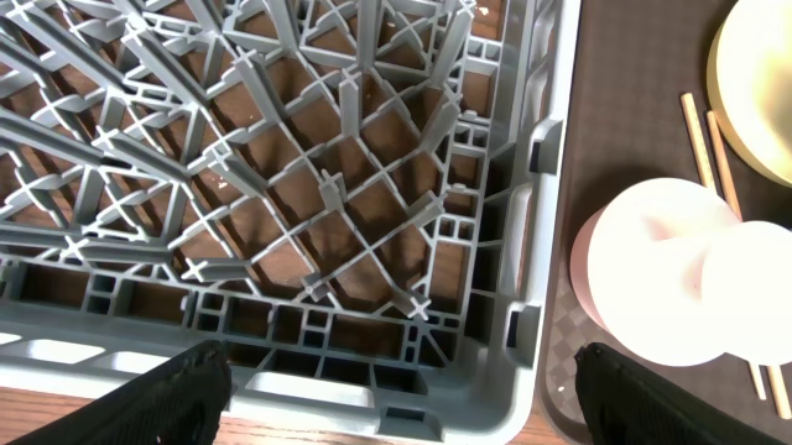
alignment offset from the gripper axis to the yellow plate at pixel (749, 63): right: 274 mm / up: 47 mm
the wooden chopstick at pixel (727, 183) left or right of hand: right
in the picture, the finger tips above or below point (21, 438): above
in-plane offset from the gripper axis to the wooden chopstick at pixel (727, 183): right: 257 mm / down: 37 mm
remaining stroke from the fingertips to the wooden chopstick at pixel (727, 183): 224 mm
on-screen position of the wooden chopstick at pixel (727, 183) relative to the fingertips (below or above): above
